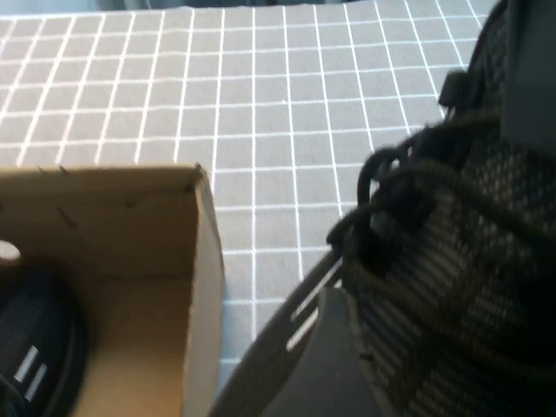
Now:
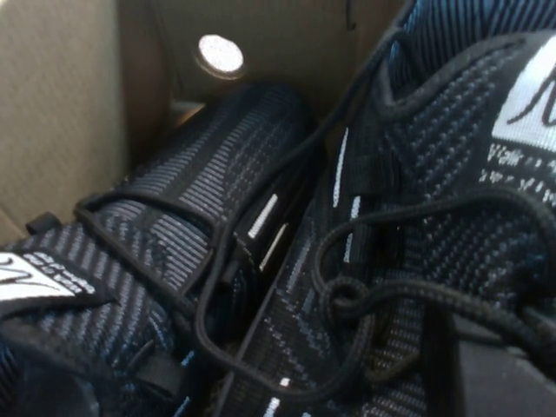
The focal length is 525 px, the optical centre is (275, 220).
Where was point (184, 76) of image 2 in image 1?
out of view
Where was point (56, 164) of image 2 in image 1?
out of view
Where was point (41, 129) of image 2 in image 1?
out of view
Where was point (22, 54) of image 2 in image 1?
out of view
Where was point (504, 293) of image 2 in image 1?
on the gripper
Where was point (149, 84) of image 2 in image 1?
out of view
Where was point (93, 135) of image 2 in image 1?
out of view
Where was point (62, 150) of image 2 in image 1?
out of view
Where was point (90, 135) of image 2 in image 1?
out of view
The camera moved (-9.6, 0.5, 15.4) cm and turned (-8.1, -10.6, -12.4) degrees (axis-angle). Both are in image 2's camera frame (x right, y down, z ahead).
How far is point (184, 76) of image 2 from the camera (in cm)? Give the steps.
Match in image 1: out of view, so can't triangulate
Depth by eye ≈ 28.4 cm
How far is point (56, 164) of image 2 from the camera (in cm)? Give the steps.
Match in image 1: out of view, so can't triangulate
Depth by eye ≈ 21.9 cm
